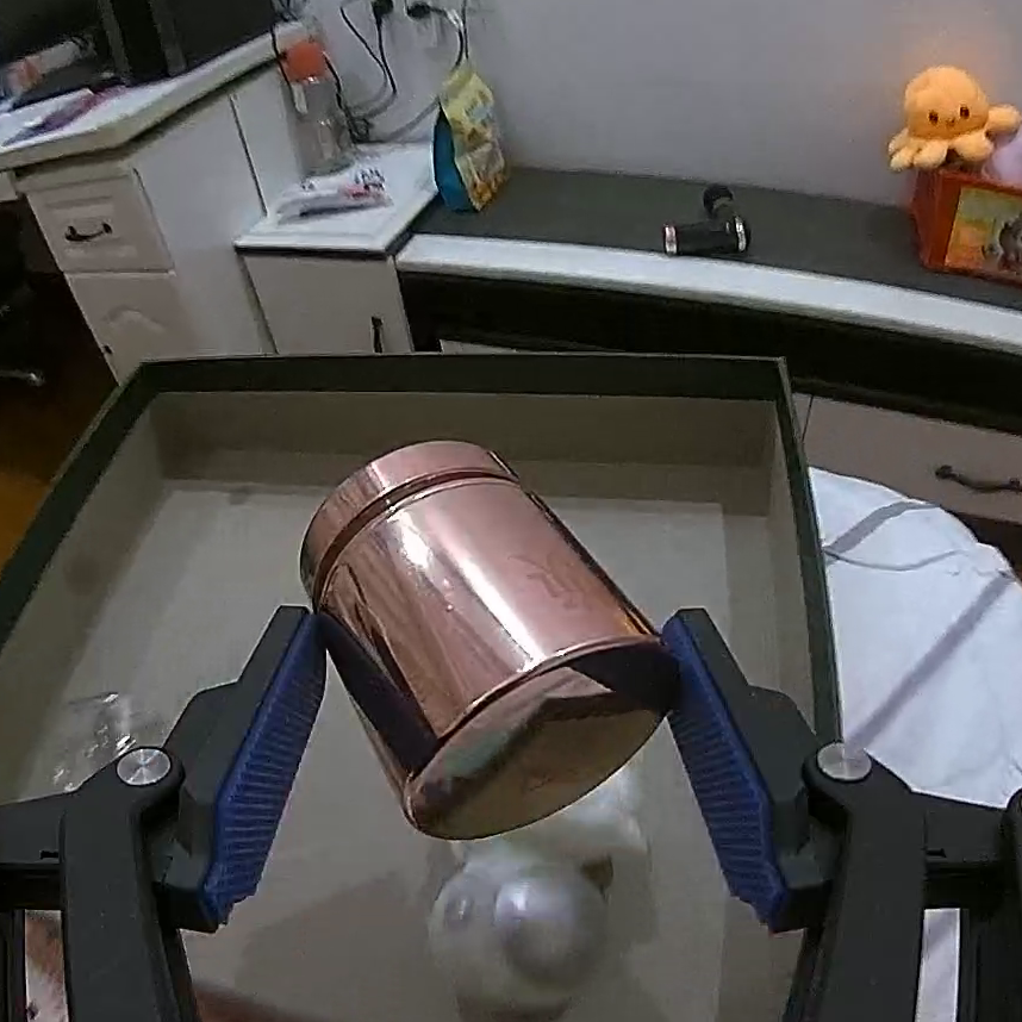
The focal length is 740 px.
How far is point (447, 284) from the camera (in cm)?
109.2
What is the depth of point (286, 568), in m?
0.28
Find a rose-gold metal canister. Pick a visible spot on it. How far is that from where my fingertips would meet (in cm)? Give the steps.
Where the fingertips would meet: pixel (492, 644), depth: about 12.9 cm
Rose-gold metal canister: pixel (479, 637), depth: about 9.1 cm
Ahead = object depth - fingertip depth = 9.1 - 12.9 = -3.8 cm
Right of the fingertips: about -0.2 cm
Down from the fingertips: about -1.2 cm
Straight-line distance = sqrt(ahead^2 + right^2 + down^2) = sqrt((-3.8)^2 + (-0.2)^2 + (-1.2)^2) = 4.0 cm
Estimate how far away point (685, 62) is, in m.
1.06
